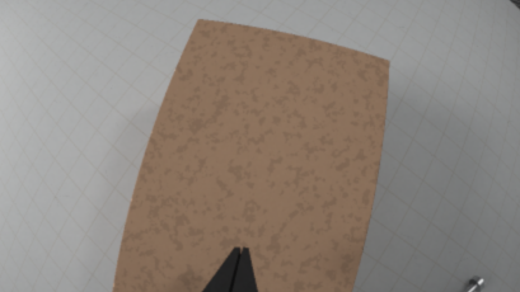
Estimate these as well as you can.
**Question:** left/right + up/down from the gripper axis to the bolt @ (473, 286)
A rough figure will do.
**Answer:** right: 22 cm, then down: 11 cm

**Question:** Align with the point at (453, 192): left or right?
**Answer:** right

**Question:** Shift needed to aim at the box @ (260, 183), excluding any forward motion? A rough figure will do.
**Answer:** right: 1 cm, then up: 2 cm

**Question:** Where do I need to move, side to side and up and down, to be pointing at the point at (71, 263)? A rough figure will do.
**Answer:** left: 19 cm, then down: 9 cm

**Question:** What is the forward (approach-axis) distance from the jaw tips to the box @ (260, 183)? A rough figure will do.
**Answer:** ~3 cm

